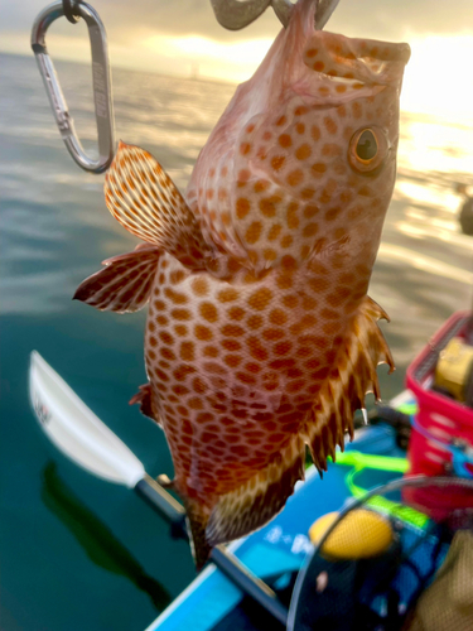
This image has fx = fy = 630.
What's the physical length of the yellow object at <353, 534>?
(A) 0.02 m (B) 0.16 m (C) 0.08 m (D) 0.04 m
B
Can you tell how far the black paddle shaft is from the camera?
(A) 2.94 m (B) 1.60 m (C) 5.40 m (D) 9.93 m
B
The yellow object at <353, 534> is how far from the paddle at <122, 467>?
(A) 1.03 m (B) 0.67 m
B
